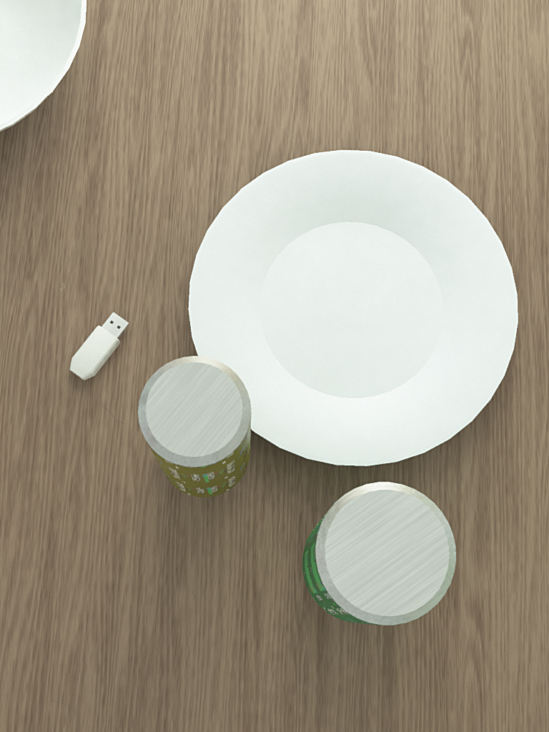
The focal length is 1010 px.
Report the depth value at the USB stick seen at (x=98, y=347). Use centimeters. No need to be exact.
61
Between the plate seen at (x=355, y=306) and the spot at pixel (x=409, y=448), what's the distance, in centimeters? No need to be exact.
10
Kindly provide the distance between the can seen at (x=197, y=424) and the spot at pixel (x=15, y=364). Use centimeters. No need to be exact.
19
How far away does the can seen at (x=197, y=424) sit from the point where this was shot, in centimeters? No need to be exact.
47
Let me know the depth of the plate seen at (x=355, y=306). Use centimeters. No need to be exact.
62
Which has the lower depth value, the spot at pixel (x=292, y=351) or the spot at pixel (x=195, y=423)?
spot at pixel (x=195, y=423)
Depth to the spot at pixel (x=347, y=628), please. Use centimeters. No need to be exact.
58
